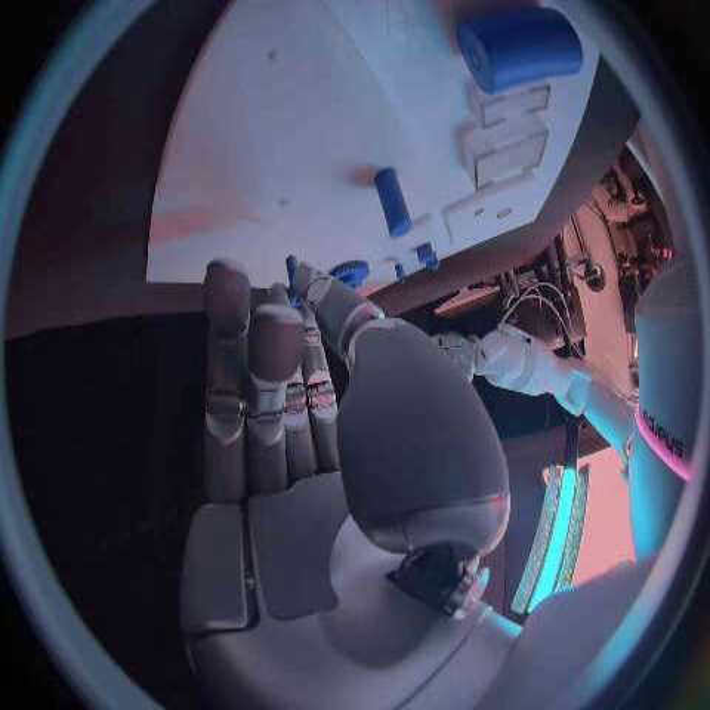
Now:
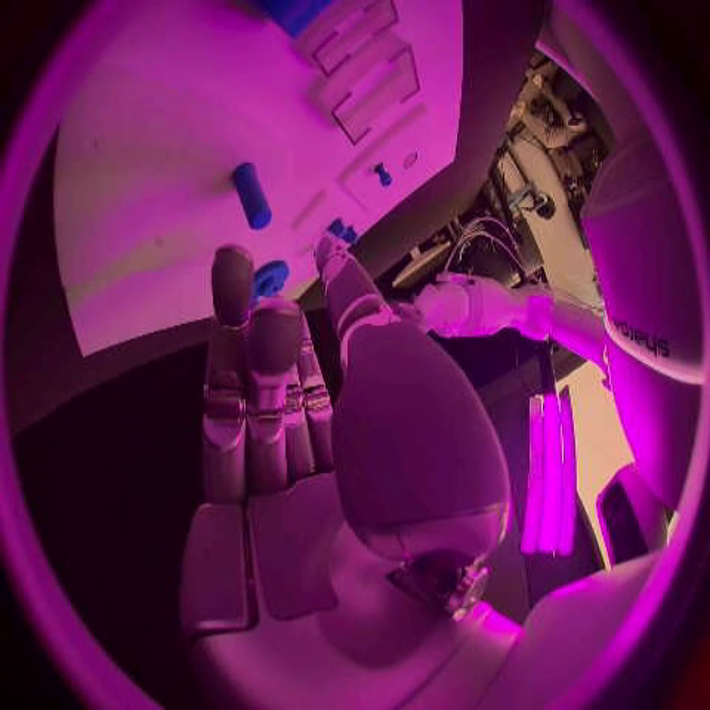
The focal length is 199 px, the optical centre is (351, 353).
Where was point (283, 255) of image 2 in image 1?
[368, 258]
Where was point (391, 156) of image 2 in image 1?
[492, 205]
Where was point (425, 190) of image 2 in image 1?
[501, 239]
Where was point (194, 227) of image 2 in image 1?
[319, 202]
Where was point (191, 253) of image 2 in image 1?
[302, 225]
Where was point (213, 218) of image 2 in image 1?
[338, 202]
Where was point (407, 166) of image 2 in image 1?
[499, 217]
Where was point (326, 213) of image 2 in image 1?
[423, 234]
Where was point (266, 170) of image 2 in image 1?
[400, 181]
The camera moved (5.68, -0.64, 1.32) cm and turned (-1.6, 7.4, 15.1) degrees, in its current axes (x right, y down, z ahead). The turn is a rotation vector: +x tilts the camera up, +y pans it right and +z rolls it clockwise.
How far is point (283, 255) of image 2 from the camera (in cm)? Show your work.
In image 1: (368, 258)
Lens distortion: too large to triangulate
Depth by eye ≈ 24.6 cm
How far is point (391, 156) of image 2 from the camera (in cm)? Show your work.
In image 1: (492, 205)
Lens distortion: too large to triangulate
Depth by eye ≈ 18.1 cm
